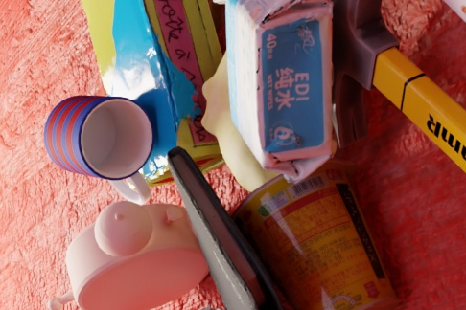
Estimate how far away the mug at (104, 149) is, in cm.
81.1
